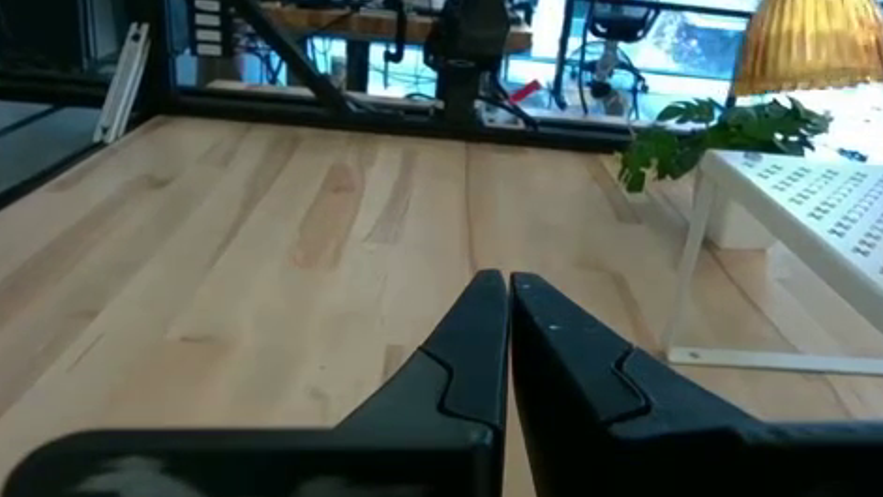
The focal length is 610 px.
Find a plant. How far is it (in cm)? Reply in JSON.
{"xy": [771, 128], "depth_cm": 48.4}
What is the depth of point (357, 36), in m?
1.640
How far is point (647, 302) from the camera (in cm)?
45.7
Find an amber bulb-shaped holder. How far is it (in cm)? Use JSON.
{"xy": [822, 44], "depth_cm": 24.8}
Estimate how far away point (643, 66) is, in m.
3.509
